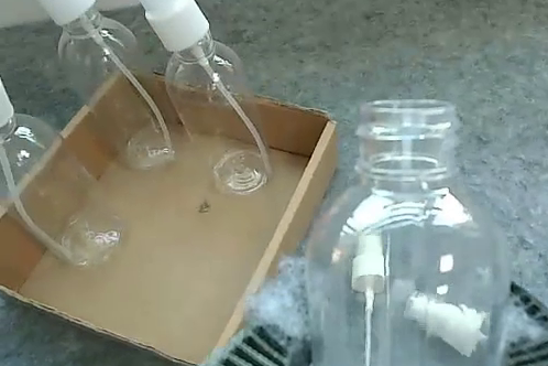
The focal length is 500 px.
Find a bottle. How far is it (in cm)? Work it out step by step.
Position in the image: (98, 49)
Edge pixels: (64, 72), (136, 40)
Apparent size = √((136 - 64)² + (72 - 40)²) = 79 px
Actual size ≈ 4.0 cm
Distance from the camera = focal length · actual size / apparent size = 500 · 4.0 / 79 = 25.3 cm
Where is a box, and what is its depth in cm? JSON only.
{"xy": [200, 249], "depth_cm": 29.1}
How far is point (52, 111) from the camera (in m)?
0.357
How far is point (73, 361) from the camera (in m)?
0.260
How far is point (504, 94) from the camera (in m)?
0.348
